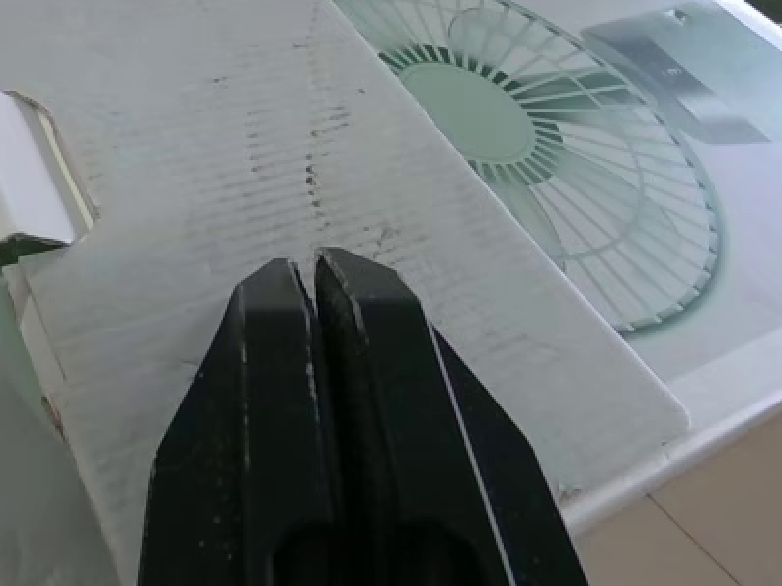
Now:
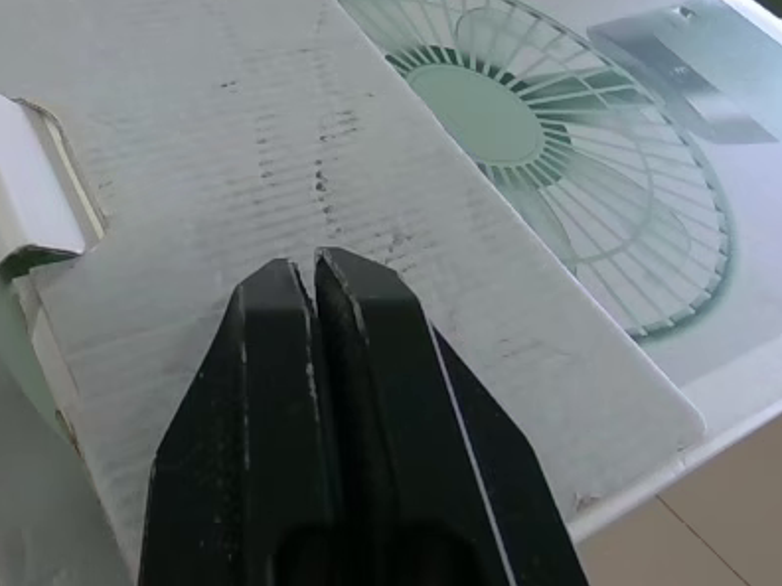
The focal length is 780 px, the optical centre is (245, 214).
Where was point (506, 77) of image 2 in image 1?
[499, 77]
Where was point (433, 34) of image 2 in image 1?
[427, 33]
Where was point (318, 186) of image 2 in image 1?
[308, 180]
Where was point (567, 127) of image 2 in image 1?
[559, 126]
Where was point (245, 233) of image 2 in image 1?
[239, 234]
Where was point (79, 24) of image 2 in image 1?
[76, 25]
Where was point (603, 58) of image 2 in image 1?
[596, 58]
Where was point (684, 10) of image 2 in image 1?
[678, 13]
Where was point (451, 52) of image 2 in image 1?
[444, 51]
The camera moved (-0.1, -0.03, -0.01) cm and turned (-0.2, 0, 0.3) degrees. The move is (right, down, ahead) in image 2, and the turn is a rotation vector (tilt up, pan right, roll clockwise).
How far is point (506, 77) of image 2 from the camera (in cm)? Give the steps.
Same point in image 1: (499, 77)
Lens distortion: small
Corrected for the turn = (499, 77) rotated by (0.2, 0, -0.3) degrees = (498, 73)
Parallax in x = 498 − 506 = -8 px, too small to triangulate
Estimated depth ≈ 17.2 cm
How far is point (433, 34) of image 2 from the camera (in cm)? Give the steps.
Same point in image 1: (427, 33)
Lens distortion: small
Corrected for the turn = (427, 33) rotated by (0.2, 0, -0.3) degrees = (426, 29)
Parallax in x = 426 − 433 = -7 px, too small to triangulate
Estimated depth ≈ 17.8 cm
